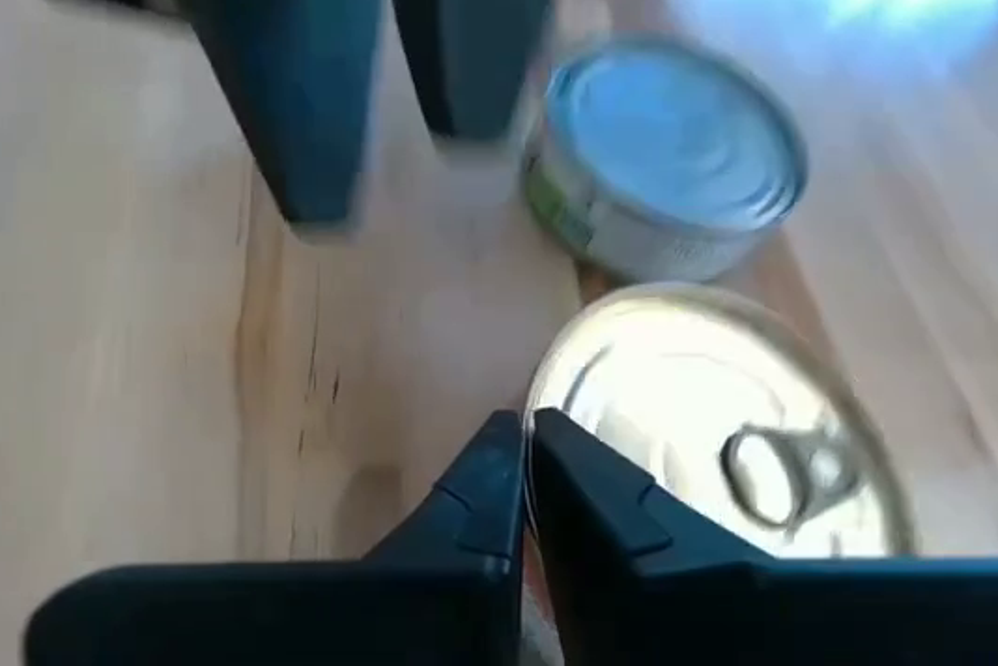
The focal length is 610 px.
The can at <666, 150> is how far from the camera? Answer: The estimated depth of the can at <666, 150> from the camera is 18.0 centimeters.
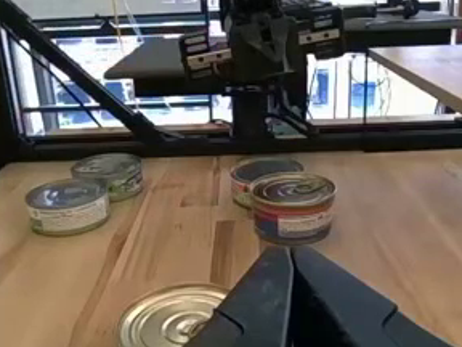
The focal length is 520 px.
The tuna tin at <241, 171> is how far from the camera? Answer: The estimated depth of the tuna tin at <241, 171> from the camera is 62.2 centimeters.
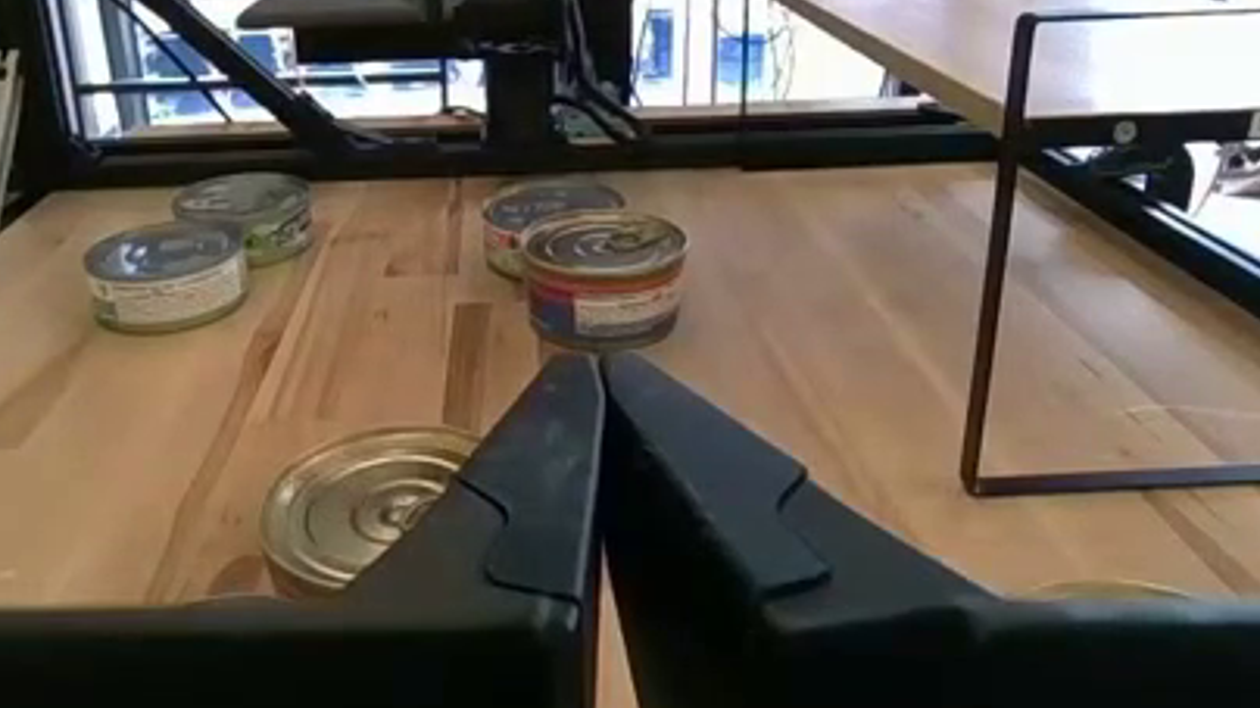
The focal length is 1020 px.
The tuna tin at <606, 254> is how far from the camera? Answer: The estimated depth of the tuna tin at <606, 254> from the camera is 50.0 centimeters.
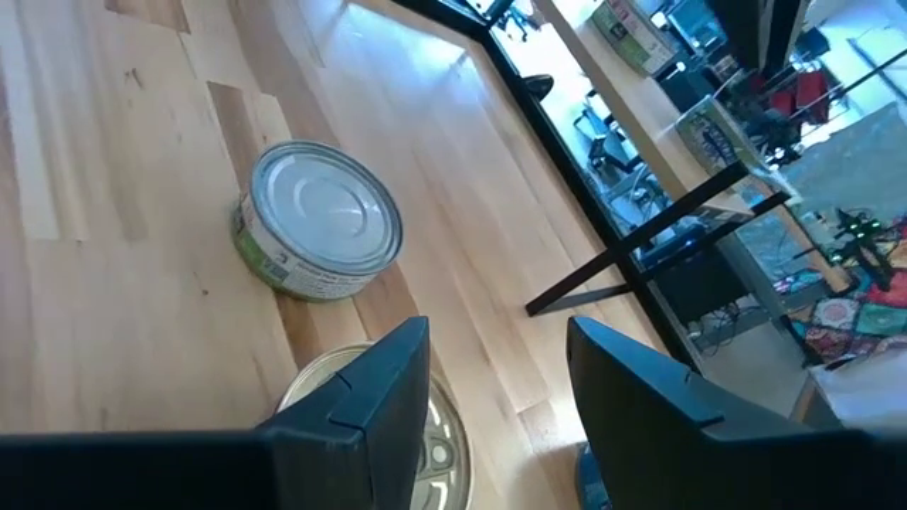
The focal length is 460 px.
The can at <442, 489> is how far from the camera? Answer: The estimated depth of the can at <442, 489> from the camera is 18.2 centimeters.
